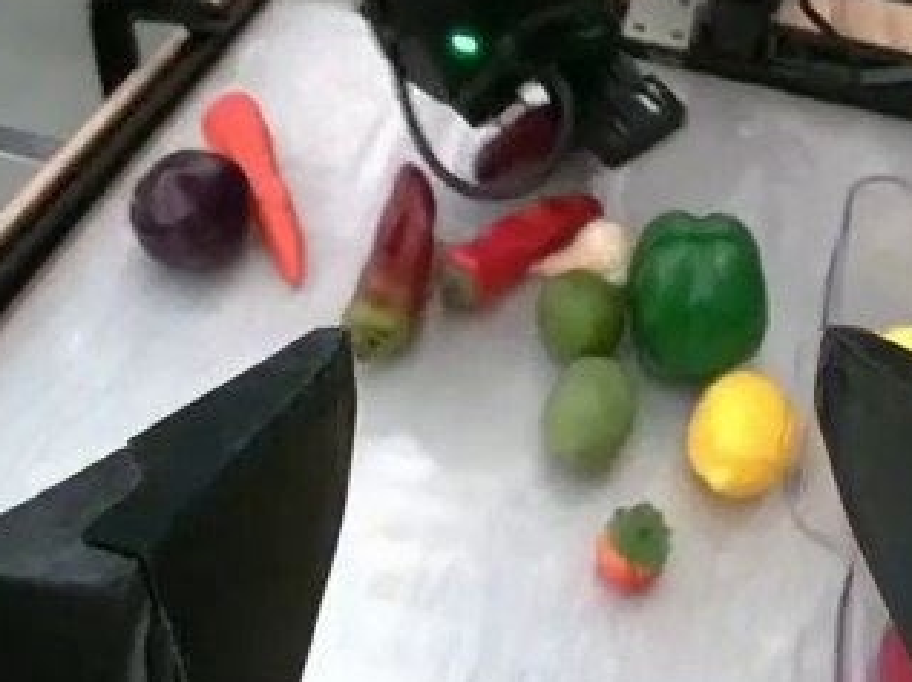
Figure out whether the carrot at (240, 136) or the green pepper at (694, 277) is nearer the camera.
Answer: The green pepper
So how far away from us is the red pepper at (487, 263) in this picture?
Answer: 51.7 cm
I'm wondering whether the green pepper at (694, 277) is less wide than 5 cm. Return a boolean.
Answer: False
